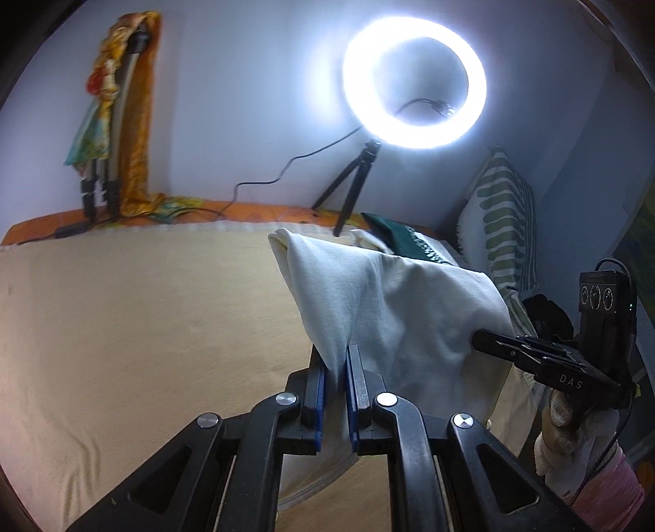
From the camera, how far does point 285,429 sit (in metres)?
0.07

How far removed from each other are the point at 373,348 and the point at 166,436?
0.18 metres

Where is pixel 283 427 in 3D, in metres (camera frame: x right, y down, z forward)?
(-0.015, 0.046, 0.070)

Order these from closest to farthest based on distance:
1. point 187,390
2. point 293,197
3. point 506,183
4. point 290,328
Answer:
1. point 187,390
2. point 290,328
3. point 293,197
4. point 506,183

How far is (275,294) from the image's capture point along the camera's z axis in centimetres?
32.2

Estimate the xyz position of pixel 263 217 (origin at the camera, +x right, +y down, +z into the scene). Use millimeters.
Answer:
(-124, -123, 449)

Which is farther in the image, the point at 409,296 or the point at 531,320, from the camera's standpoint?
the point at 531,320

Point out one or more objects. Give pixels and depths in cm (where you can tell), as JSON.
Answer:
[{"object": "striped pillow", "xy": [504, 221], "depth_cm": 65.5}, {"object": "lit ring light", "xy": [414, 82]}, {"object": "beige bed cover", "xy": [143, 327], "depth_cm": 20.8}, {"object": "small pale grey-white garment", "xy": [393, 303]}]

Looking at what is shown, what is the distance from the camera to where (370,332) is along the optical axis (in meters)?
0.15

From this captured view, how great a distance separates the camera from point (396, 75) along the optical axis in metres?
0.33

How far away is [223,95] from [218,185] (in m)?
0.17

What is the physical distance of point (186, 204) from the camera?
37.3 cm

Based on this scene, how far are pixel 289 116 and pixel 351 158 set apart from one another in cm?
16.7

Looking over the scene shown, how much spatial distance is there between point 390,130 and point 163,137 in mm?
391

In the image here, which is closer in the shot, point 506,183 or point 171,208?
point 171,208

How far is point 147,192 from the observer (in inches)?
12.33

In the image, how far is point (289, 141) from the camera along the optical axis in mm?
403

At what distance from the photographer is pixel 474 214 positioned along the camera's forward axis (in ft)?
2.35
